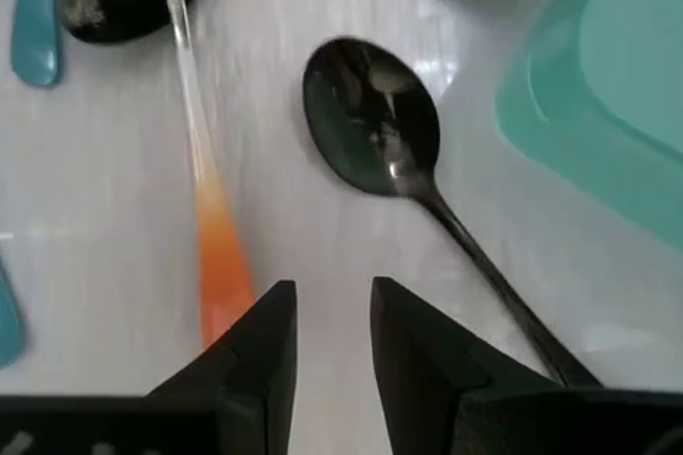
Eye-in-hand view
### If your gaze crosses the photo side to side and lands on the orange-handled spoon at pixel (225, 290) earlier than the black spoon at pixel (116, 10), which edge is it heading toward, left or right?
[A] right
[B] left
B

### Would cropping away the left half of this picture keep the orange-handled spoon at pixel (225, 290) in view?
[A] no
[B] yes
A

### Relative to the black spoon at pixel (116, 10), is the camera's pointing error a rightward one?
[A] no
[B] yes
B

